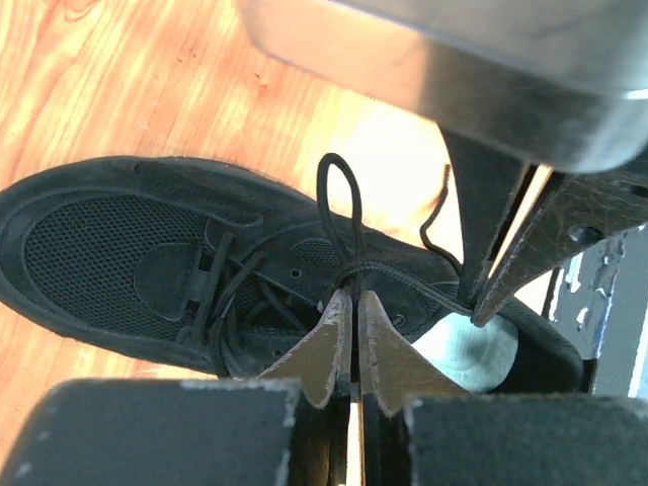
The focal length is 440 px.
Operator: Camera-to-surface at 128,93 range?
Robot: It's 24 centimeters away.
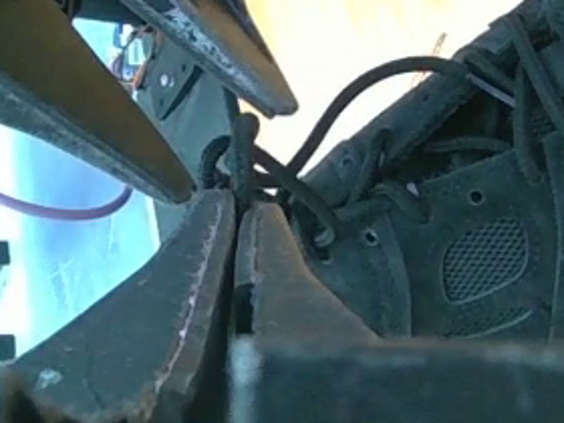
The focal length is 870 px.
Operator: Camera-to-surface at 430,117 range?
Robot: It's 23 centimeters away.
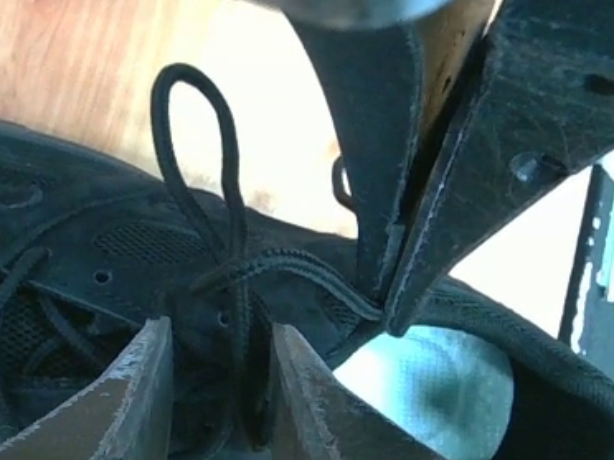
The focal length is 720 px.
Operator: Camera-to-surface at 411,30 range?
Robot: It's 9 centimeters away.
